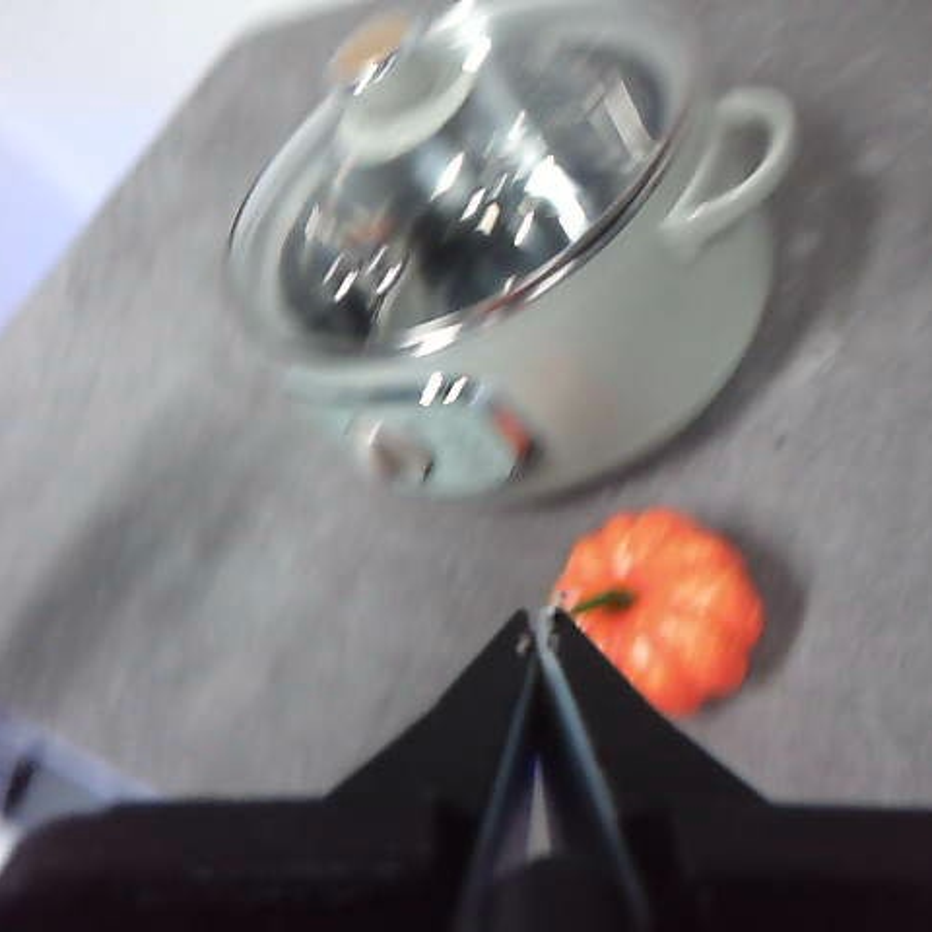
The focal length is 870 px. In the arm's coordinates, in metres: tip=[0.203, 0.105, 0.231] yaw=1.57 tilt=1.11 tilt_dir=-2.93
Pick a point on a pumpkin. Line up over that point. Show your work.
Pumpkin: pixel (665, 604)
Spot straight below the gripper: below the image
Error right in the image ≈ -0.020 m
Error up in the image ≈ 0.104 m
Image right, in the arm's axes = (cos(yaw), sin(yaw)) = (cos(1.57), sin(1.57)) = (0.001, 1.000)
Image up, in the arm's axes = (-sin(yaw), cos(yaw)) = (-1.000, 0.001)
Move = error right · image right + error up · image up = -0.020 · (0.001, 1.000) + 0.104 · (-1.000, 0.001) = (-0.104, -0.020) m
New position = tip + move = (0.203, 0.105) + (-0.104, -0.020) = (0.099, 0.085) m
Distance to move = √((-0.104)² + (-0.020)²) = 0.106 m
Lined up to begin with (within 0.02 m)? 0.106 ≥ 0.02, so no
